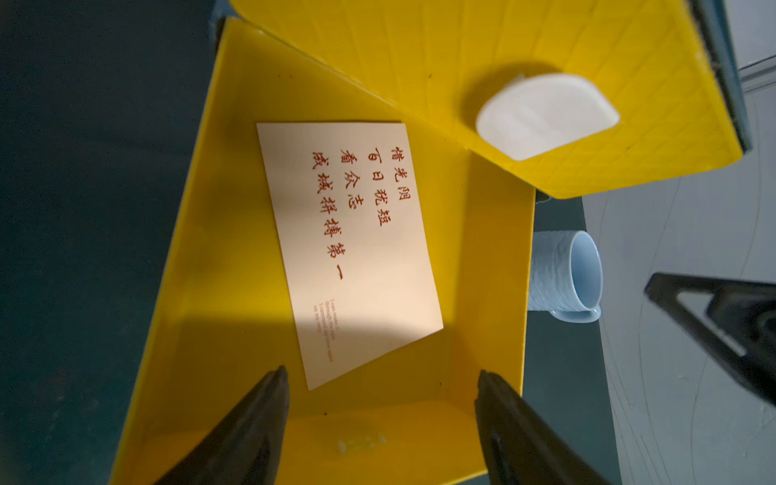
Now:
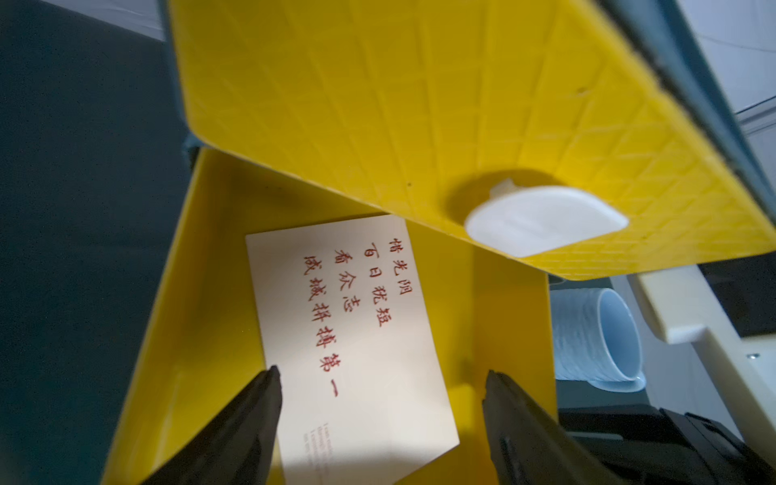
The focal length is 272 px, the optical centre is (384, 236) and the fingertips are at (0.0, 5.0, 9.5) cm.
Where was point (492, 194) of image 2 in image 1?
[505, 86]
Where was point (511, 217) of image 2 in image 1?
[520, 109]
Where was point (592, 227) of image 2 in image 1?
[589, 123]
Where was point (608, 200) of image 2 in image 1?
[606, 95]
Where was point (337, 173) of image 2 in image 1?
[364, 60]
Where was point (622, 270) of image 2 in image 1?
[603, 187]
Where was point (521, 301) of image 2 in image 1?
[507, 221]
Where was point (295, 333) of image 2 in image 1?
[305, 221]
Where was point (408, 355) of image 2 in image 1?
[404, 254]
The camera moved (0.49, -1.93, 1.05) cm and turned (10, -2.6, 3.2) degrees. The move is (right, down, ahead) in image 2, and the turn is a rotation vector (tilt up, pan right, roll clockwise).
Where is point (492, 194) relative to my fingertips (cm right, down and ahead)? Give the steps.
Same point in image 1: (505, 86)
Lens distortion: small, but non-square pixels can throw off triangulation
Depth by eye ≈ 7.6 cm
Right of the camera = (x - centre x) × depth / focal length = (492 - 384) × 7.6 / 272 = 3.0 cm
Down from the camera = (y - centre y) × depth / focal length = (194 - 236) × 7.6 / 272 = -1.2 cm
Offset = (right, down, depth) - fingertips = (3.0, -1.2, 7.6) - (0.0, 5.0, 9.5) = (3.0, -6.2, -1.9) cm
Is that point where the fingertips would close? no
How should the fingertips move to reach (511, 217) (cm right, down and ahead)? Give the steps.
Same point in image 1: (520, 109)
Lens distortion: small, but non-square pixels can throw off triangulation
Depth by eye ≈ 7.6 cm
Right of the camera = (x - centre x) × depth / focal length = (511 - 384) × 7.6 / 272 = 3.5 cm
Down from the camera = (y - centre y) × depth / focal length = (217 - 236) × 7.6 / 272 = -0.5 cm
Offset = (right, down, depth) - fingertips = (3.5, -0.5, 7.6) - (0.0, 5.0, 9.5) = (3.5, -5.5, -1.9) cm
Is that point where the fingertips would close? no
